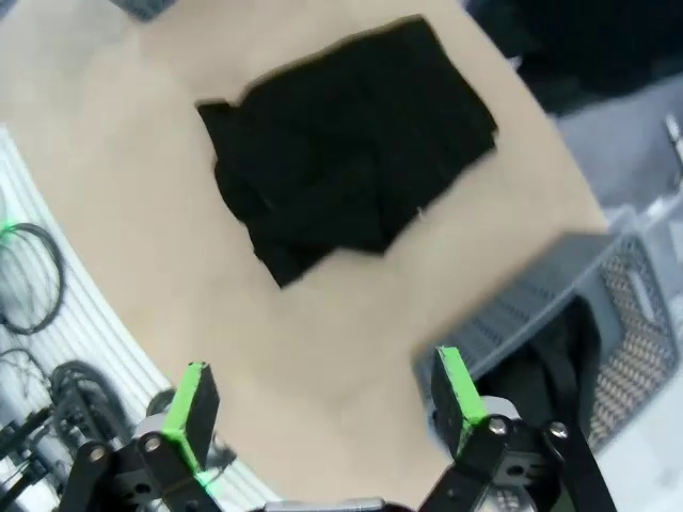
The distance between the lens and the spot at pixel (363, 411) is 475 millimeters.
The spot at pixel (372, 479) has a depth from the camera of 493 millimeters.
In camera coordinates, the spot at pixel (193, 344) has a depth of 459 millimeters.
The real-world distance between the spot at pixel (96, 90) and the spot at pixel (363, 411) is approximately 553 millimeters.
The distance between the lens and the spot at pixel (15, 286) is 582 millimeters.
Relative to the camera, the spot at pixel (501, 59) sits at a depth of 412 millimeters.
